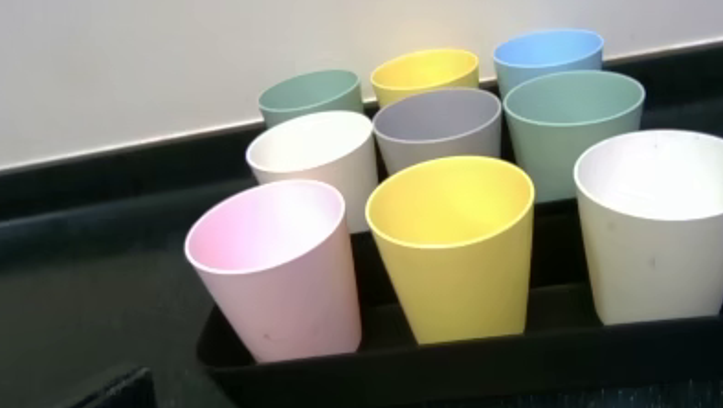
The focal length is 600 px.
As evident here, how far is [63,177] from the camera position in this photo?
1.683 ft

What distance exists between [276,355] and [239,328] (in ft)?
0.074

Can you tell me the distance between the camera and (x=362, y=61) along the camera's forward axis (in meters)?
0.466

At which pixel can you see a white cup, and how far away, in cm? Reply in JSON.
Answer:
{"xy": [668, 226], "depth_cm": 21.7}

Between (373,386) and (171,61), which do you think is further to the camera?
(171,61)

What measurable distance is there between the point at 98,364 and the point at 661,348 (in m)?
0.306

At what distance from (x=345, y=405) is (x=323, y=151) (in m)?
0.152

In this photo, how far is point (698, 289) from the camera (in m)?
0.234

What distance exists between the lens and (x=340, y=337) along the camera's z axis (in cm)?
29.4

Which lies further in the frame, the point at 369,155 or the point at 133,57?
the point at 133,57

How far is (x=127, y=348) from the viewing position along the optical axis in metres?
0.361

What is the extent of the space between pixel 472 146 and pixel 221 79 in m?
0.247

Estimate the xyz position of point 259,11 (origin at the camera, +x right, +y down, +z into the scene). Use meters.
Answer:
(-0.074, -0.141, 0.452)

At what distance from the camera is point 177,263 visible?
0.429 meters

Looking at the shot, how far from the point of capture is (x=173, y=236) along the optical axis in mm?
462

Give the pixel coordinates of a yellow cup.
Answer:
(452, 245)

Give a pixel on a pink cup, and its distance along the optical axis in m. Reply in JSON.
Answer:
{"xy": [276, 271], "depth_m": 0.250}

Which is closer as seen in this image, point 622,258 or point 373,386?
point 622,258

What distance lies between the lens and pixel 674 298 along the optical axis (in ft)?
0.780

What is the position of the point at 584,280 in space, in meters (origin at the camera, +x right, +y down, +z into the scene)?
(0.123, 0.042, 0.317)
